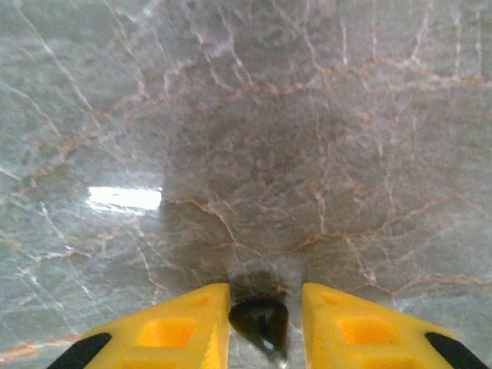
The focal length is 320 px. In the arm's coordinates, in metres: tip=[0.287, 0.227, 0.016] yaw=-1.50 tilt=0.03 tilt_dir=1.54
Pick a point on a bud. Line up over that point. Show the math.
Bud: pixel (260, 323)
Where the gripper would land: (267, 298)
Offset right in the picture ≈ -0.002 m
Offset up in the picture ≈ -0.002 m
Picture right, in the arm's axes = (cos(yaw), sin(yaw)) = (cos(-1.50), sin(-1.50)) = (0.071, -0.997)
Picture up, in the arm's axes = (-sin(yaw), cos(yaw)) = (0.997, 0.071)
Move = offset right · picture right + offset up · picture up = -0.002 · (0.071, -0.997) + (-0.002) · (0.997, 0.071) = (-0.002, 0.002) m
Goal = tip + move = (0.287, 0.227) + (-0.002, 0.002) = (0.285, 0.229) m
Distance to move = √((-0.002)² + 0.002²) = 0.003 m
Lined up before moving (within 0.02 m)? 0.003 < 0.02, so yes
